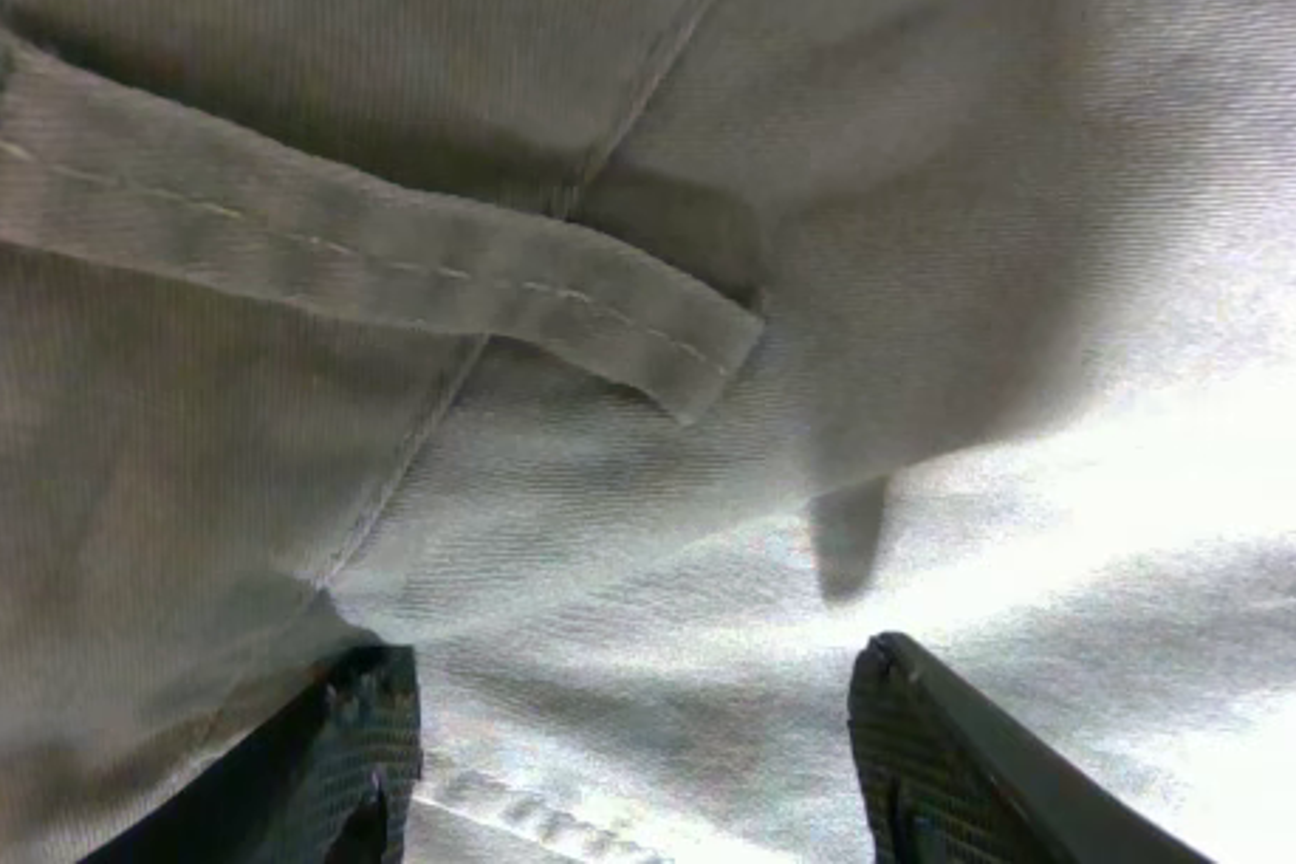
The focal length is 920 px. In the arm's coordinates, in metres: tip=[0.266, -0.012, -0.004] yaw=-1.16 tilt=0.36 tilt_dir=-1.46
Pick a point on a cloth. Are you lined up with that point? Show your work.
Cloth: pixel (1054, 114)
Spot straight below the gripper: (597, 609)
Offset right in the image ≈ 0.044 m
Offset up in the image ≈ 0.054 m
Image right, in the arm's axes = (cos(yaw), sin(yaw)) = (cos(-1.16), sin(-1.16)) = (0.399, -0.917)
Image up, in the arm's axes = (-sin(yaw), cos(yaw)) = (0.917, 0.399)
Move = offset right * image right + offset up * image up = 0.044 * (0.399, -0.917) + 0.054 * (0.917, 0.399) = (0.067, -0.019) m
Target = tip + move = (0.266, -0.012) + (0.067, -0.019) = (0.333, -0.031) m
Length of the move = sqrt(0.067^2 + (-0.019)^2) = 0.070 m
Lined up (within 0.02 m)? 0.070 >= 0.02, so no
